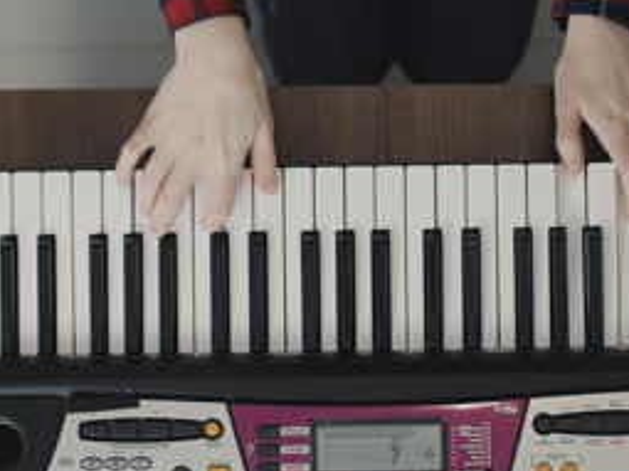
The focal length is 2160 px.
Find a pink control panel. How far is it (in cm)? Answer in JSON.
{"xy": [378, 452], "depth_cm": 167.4}
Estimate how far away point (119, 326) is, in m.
1.675
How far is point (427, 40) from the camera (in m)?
1.874
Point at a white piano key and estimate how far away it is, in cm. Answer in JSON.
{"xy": [361, 245], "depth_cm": 167.1}
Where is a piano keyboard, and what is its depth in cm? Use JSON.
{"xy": [376, 265], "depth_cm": 166.6}
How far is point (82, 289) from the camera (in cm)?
167.1
